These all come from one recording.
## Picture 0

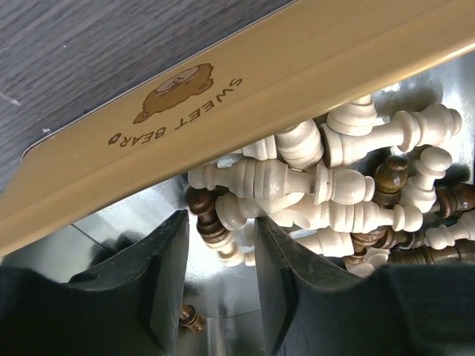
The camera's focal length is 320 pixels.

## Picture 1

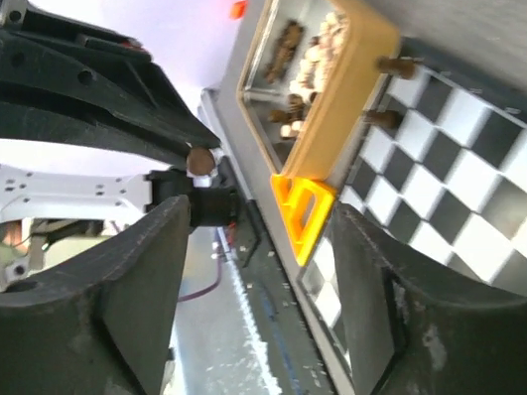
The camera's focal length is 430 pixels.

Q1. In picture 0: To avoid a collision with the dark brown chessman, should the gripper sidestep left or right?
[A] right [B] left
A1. B

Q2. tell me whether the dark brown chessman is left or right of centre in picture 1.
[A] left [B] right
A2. B

